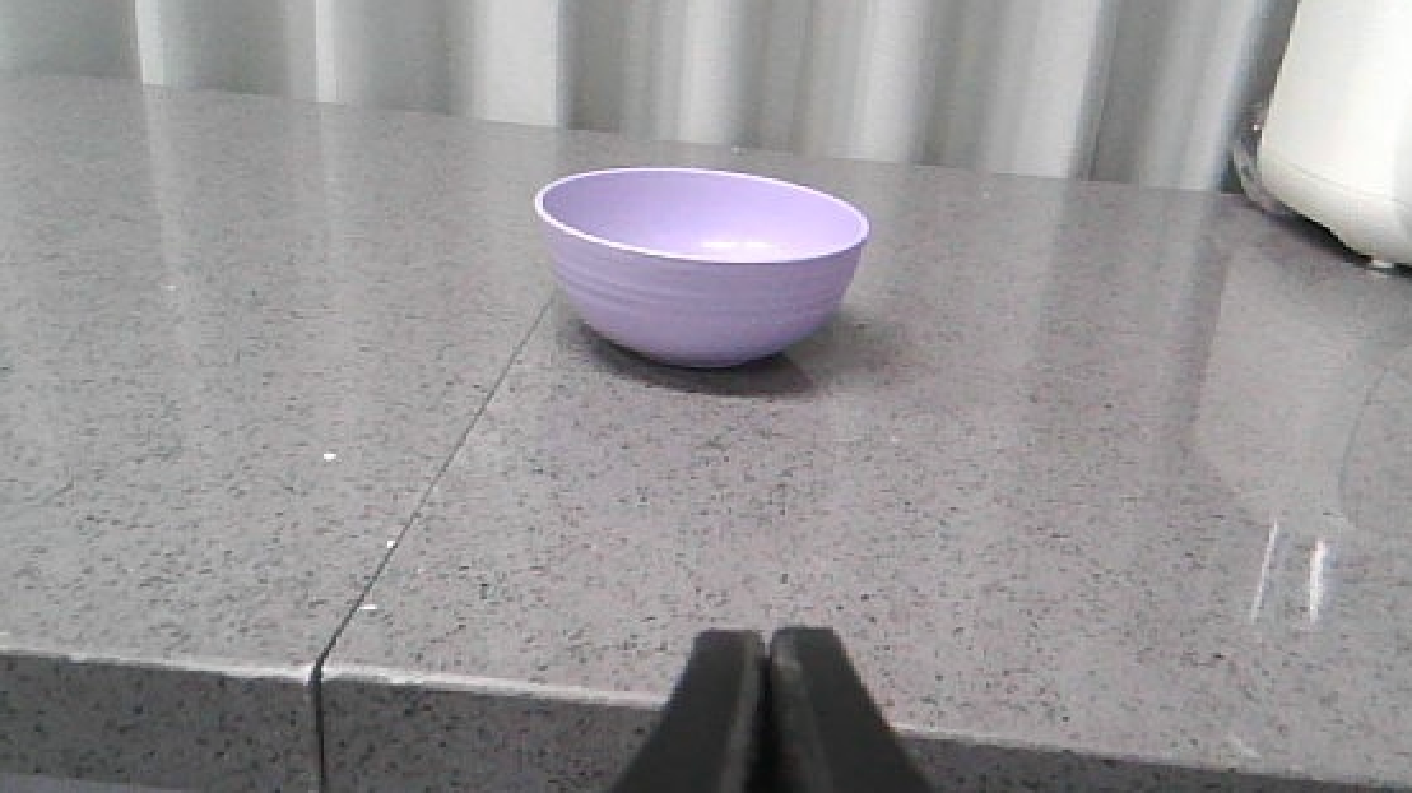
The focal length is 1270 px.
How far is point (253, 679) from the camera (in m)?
0.311
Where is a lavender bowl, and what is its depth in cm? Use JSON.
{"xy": [702, 269], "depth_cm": 45.3}
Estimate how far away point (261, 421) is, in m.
0.433
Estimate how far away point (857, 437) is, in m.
0.466
